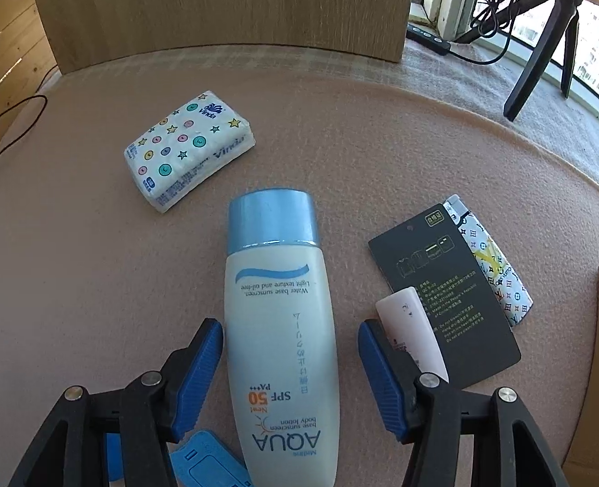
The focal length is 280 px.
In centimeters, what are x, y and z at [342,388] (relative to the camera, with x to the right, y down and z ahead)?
(2.1, 6.8, 11.9)

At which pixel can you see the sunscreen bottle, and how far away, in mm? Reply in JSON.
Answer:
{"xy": [281, 337], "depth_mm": 105}

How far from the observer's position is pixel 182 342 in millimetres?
131

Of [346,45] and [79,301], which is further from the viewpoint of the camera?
[346,45]

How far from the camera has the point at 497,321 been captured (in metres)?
0.115

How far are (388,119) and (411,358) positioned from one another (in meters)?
0.159

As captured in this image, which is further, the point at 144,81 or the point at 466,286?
the point at 144,81

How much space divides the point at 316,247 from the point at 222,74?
0.644 feet

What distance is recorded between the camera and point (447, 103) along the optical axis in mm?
181

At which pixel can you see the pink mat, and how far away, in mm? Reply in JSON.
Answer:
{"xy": [83, 255], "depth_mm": 155}

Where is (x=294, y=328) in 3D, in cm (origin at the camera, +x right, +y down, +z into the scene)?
(-0.2, 3.3, 10.6)

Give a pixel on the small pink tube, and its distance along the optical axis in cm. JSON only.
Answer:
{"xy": [413, 332], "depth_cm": 10.9}

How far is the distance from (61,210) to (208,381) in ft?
0.664

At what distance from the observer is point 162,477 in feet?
0.128

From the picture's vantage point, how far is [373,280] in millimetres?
138

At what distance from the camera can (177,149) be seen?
0.472 feet

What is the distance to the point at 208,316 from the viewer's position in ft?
0.446

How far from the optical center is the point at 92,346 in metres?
0.131

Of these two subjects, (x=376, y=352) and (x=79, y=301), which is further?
(x=79, y=301)

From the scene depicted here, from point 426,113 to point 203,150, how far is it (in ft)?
0.527
